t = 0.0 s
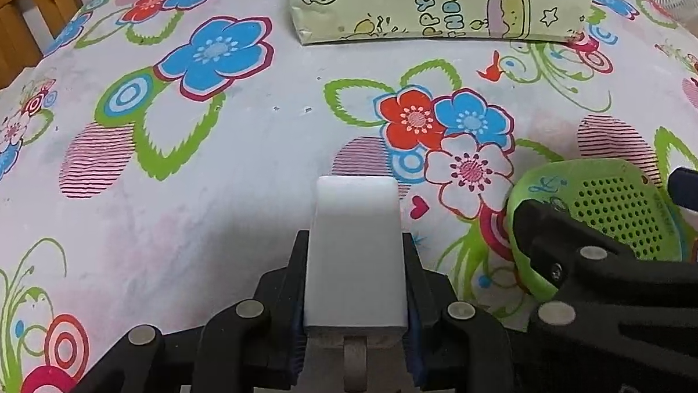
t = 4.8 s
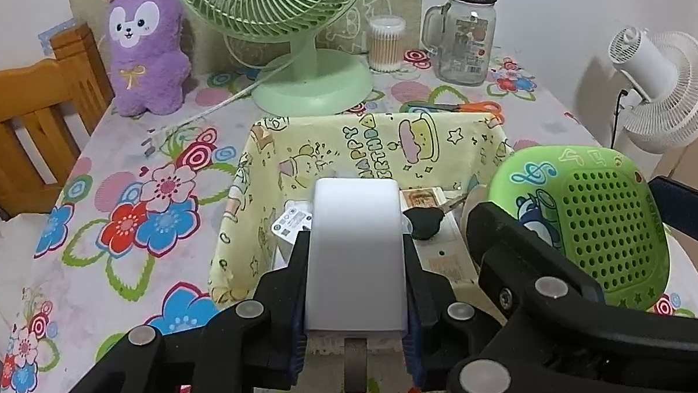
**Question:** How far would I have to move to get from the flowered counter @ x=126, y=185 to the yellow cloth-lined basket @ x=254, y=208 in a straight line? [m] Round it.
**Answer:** Somewhere around 0.23 m.

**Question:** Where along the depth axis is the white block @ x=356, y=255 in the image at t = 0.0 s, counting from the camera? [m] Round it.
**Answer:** Somewhere near 0.09 m.

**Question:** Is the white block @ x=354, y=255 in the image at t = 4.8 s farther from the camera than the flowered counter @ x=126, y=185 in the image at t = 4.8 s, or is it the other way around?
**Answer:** The flowered counter is farther.

